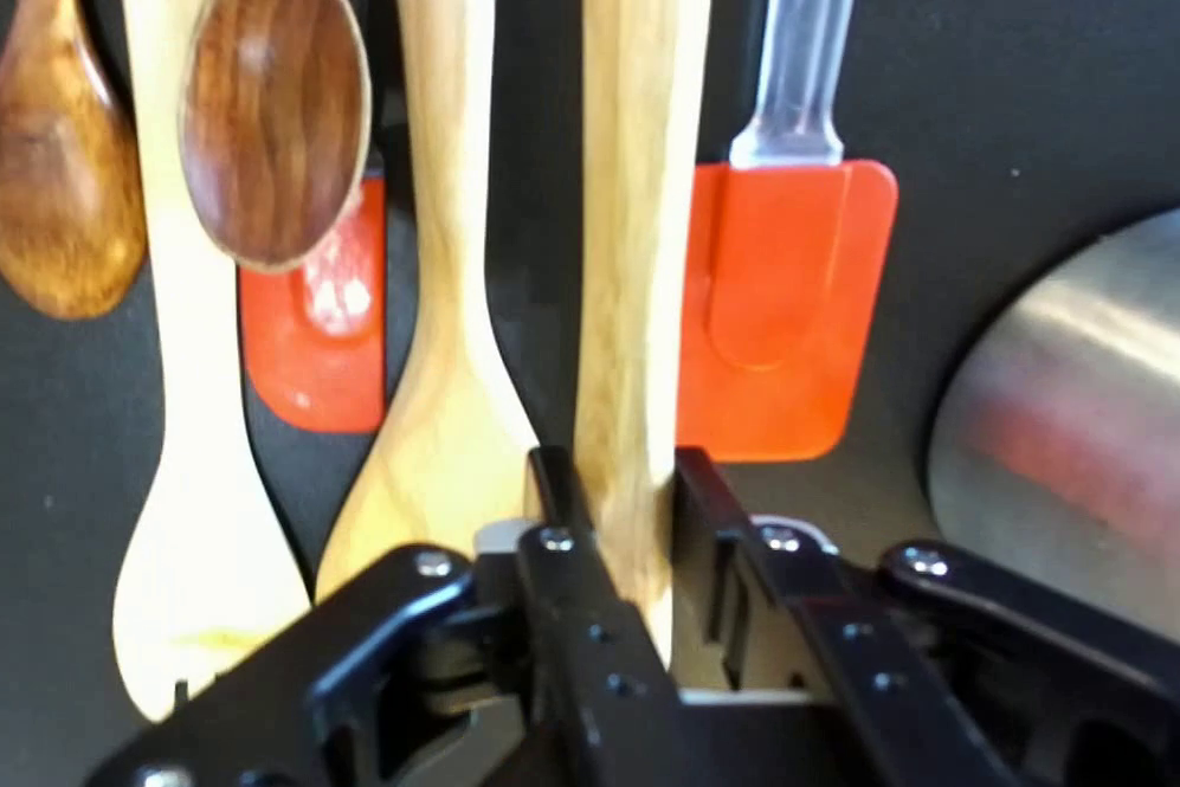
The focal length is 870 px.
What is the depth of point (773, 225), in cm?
22.0
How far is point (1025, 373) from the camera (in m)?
0.221
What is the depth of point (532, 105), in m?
0.210
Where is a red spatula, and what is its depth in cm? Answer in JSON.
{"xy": [792, 208], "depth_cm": 21.9}
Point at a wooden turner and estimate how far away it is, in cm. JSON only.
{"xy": [208, 587], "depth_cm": 26.6}
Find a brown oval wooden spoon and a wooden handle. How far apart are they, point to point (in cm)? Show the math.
Brown oval wooden spoon: at (277, 86), depth ≈ 18.5 cm
Wooden handle: at (639, 350), depth ≈ 15.3 cm
Difference in the image plane ≈ 9.2 cm
Depth difference = 18.5 - 15.3 = 3.2 cm
Straight-line distance = sqrt(difference in the image plane^2 + depth difference^2) = sqrt(9.2^2 + 3.2^2) = 9.7 cm
